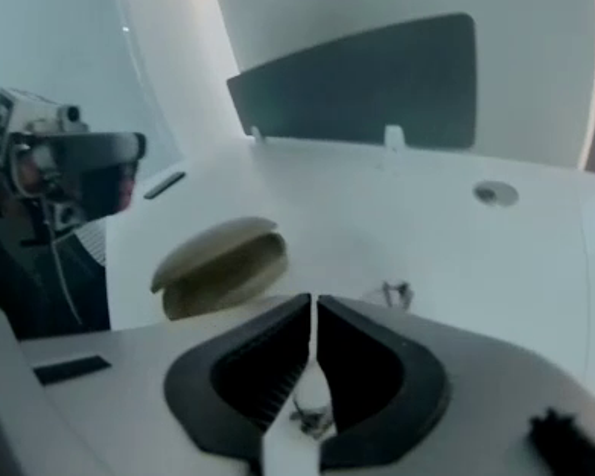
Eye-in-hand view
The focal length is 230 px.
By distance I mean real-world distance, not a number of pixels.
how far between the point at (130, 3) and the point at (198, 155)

about 72.9 cm

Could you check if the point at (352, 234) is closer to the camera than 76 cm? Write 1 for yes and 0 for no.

1

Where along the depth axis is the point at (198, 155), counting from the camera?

about 86.7 cm

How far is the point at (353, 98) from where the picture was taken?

about 41.8 cm

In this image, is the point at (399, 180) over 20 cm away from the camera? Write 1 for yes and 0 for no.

1

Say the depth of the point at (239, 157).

about 69.5 cm

